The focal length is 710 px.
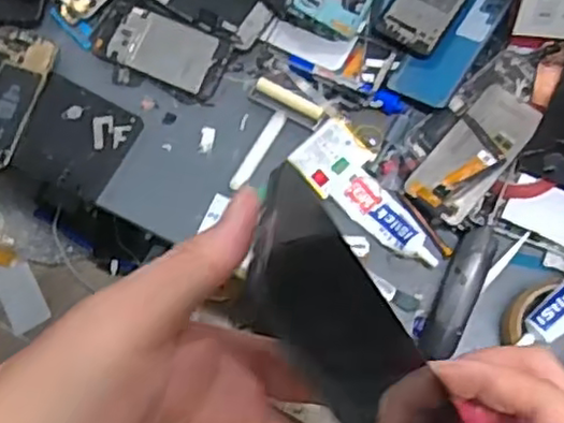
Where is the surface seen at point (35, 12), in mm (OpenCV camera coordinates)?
(-278, -227, 840)

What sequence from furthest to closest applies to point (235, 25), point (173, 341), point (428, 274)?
point (235, 25) → point (428, 274) → point (173, 341)

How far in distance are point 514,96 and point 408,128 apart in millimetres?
117

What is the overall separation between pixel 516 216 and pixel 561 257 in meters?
0.06

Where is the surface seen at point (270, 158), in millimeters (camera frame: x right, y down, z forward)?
(-11, -57, 770)

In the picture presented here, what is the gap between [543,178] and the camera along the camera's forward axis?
2.342ft

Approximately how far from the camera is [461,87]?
763 mm

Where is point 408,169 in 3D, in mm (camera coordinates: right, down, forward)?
(134, -44, 745)

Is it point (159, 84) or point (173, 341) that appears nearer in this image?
point (173, 341)

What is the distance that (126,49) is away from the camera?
825mm

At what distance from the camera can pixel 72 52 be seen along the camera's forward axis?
32.51 inches

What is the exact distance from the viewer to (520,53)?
76.2cm

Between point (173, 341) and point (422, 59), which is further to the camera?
point (422, 59)

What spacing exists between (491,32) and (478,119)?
9.9 cm

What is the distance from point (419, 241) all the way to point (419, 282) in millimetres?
44

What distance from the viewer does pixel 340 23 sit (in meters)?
0.78

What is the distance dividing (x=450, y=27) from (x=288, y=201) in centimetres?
25.8

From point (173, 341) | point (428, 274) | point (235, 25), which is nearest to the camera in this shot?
point (173, 341)

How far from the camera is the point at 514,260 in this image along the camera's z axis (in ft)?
2.33

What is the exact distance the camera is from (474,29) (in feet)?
2.51

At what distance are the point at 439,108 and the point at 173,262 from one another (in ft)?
1.84

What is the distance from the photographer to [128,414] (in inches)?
9.23

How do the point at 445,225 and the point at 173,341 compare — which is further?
the point at 445,225
